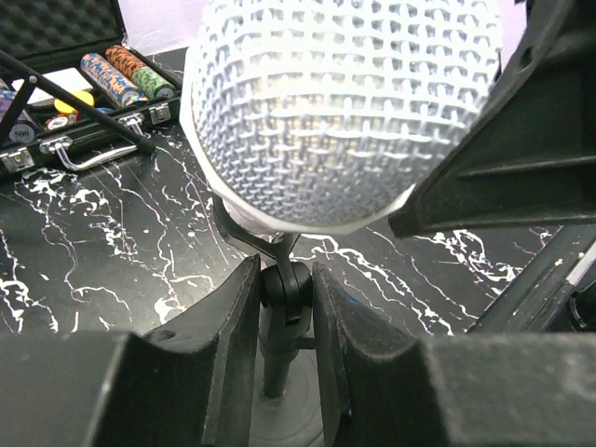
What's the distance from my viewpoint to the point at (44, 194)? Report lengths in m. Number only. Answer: 0.420
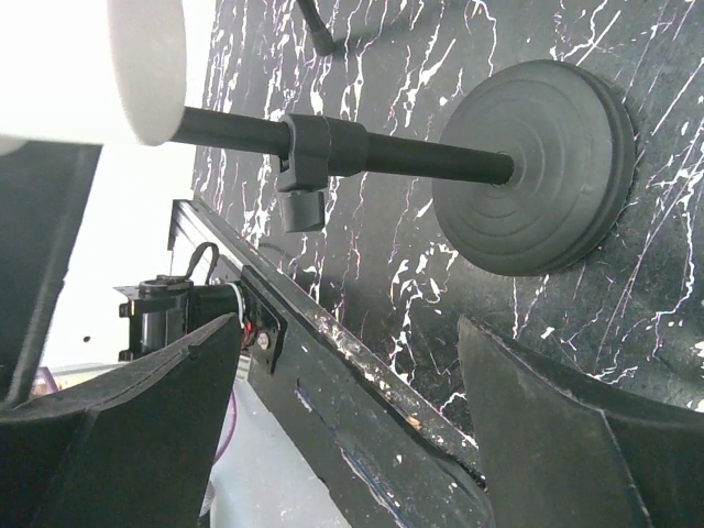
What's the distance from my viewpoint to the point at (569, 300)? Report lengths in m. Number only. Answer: 0.225
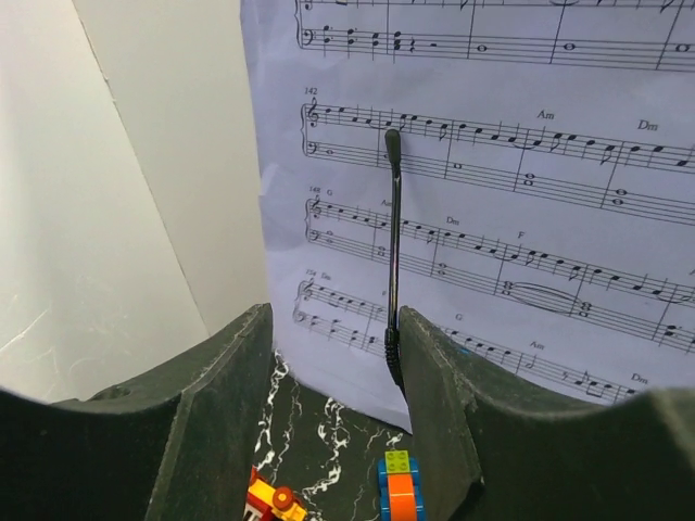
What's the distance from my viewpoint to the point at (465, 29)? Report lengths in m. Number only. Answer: 0.132
